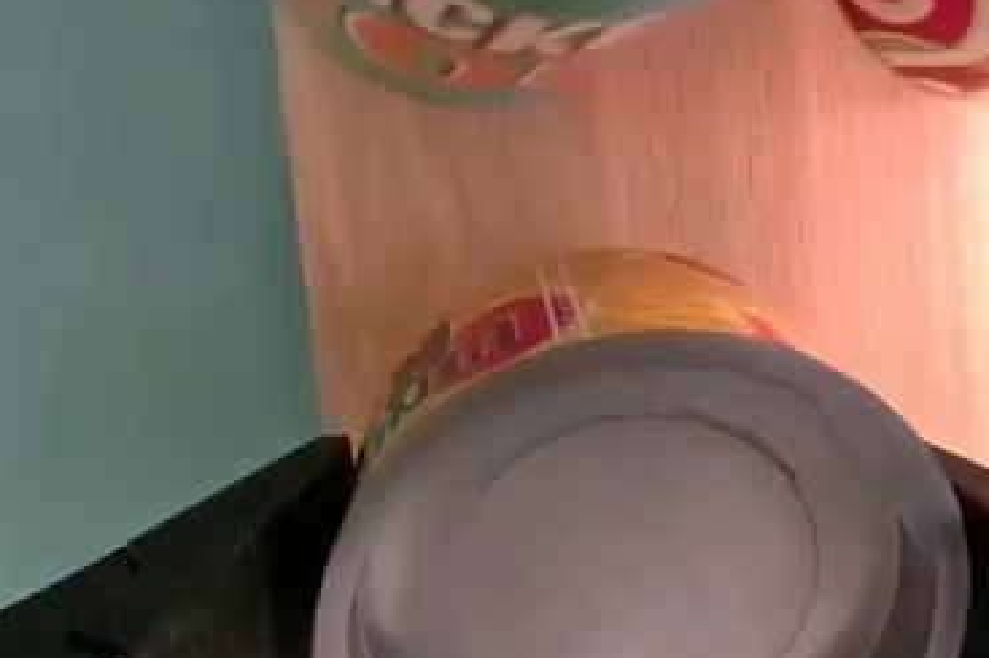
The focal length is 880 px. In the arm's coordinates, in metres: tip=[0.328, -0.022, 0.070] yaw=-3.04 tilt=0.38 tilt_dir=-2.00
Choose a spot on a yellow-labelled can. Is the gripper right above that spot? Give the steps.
Yellow-labelled can: at (637, 583)
Spot straight below the gripper: (641, 489)
Error right in the picture: about -0.005 m
Error up in the picture: about -0.007 m
Picture right, in the arm's axes = (cos(yaw), sin(yaw)) = (cos(-3.04), sin(-3.04)) = (-0.995, -0.101)
Picture up, in the arm's axes = (-sin(yaw), cos(yaw)) = (0.101, -0.995)
Move = error right * picture right + error up * picture up = -0.005 * (-0.995, -0.101) + (-0.007) * (0.101, -0.995) = (0.004, 0.007) m
Goal = tip + move = (0.328, -0.022) + (0.004, 0.007) = (0.332, -0.015) m
Distance to move = sqrt(0.004^2 + 0.007^2) = 0.008 m
Lined up (within 0.02 m)? 0.008 < 0.02, so yes
